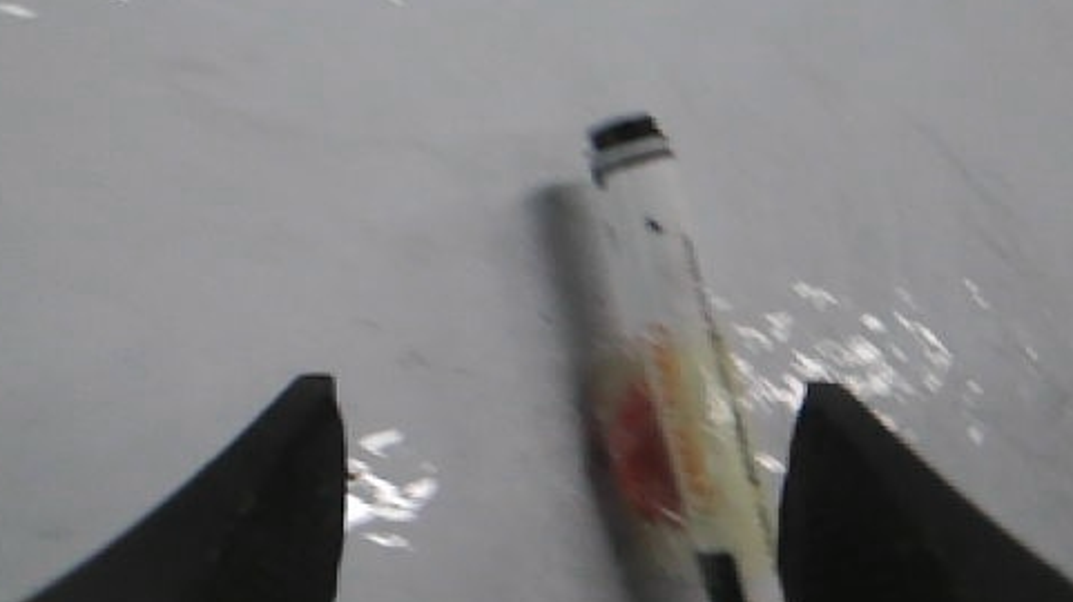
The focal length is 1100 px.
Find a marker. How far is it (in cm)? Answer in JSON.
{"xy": [674, 426], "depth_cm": 19.4}
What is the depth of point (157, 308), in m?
0.183
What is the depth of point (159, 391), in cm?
18.0
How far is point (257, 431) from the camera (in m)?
0.097
